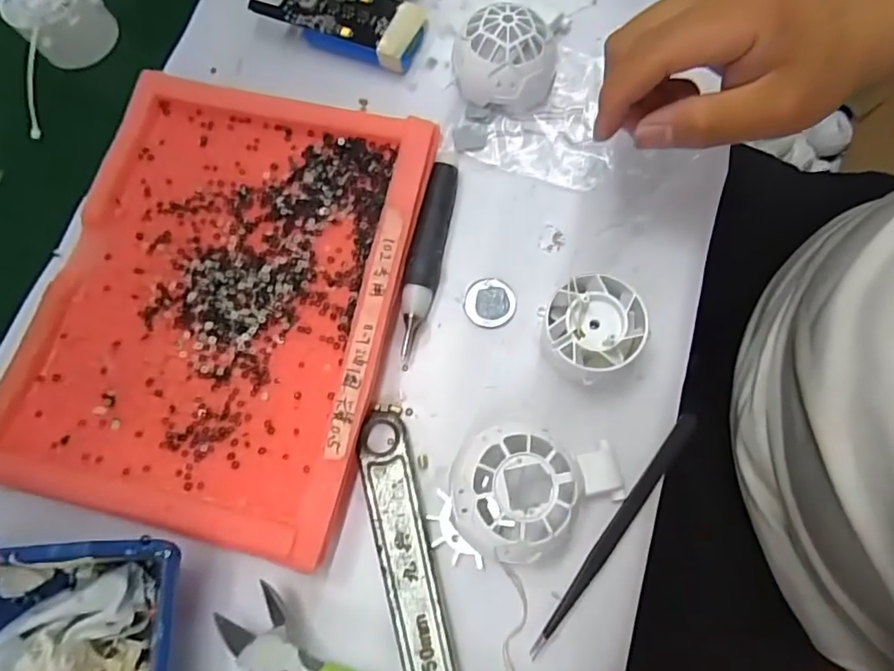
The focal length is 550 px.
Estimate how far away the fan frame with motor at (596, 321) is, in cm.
27.7
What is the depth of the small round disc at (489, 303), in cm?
30.0
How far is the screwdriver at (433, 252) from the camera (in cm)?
30.0
